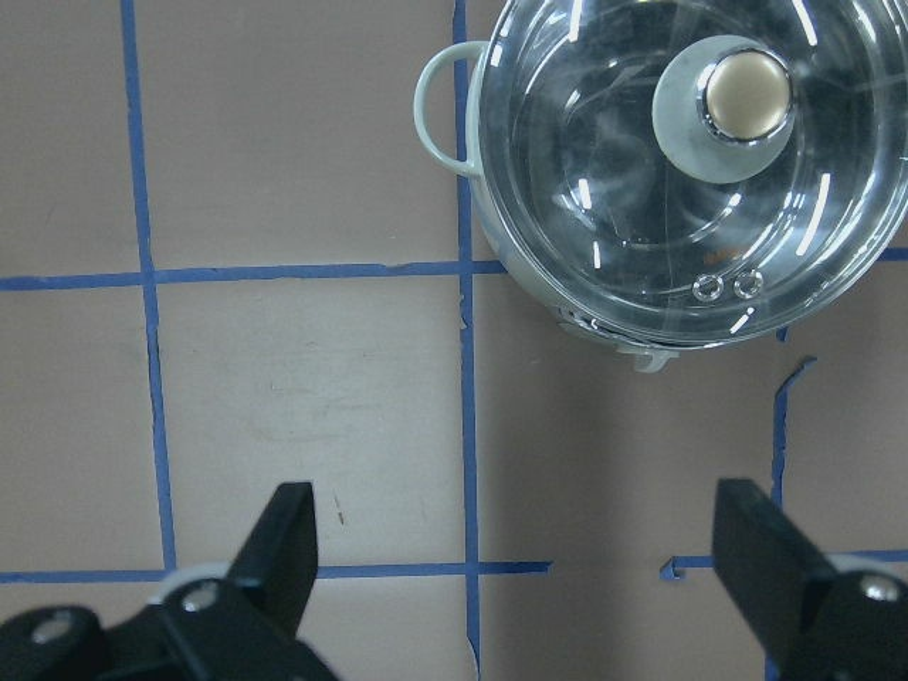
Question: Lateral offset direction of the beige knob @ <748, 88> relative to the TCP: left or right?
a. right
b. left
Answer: a

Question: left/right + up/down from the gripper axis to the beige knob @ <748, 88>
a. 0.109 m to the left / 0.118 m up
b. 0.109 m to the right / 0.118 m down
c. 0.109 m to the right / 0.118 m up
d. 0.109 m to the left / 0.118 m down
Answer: c

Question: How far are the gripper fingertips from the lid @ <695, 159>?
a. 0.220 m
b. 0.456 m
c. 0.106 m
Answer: a

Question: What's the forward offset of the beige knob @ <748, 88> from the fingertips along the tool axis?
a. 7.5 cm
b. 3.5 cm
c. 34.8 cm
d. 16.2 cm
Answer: d

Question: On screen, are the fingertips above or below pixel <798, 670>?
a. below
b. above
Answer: b

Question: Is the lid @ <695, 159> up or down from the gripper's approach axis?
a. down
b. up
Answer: b

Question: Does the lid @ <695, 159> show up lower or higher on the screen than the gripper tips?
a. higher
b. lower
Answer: a

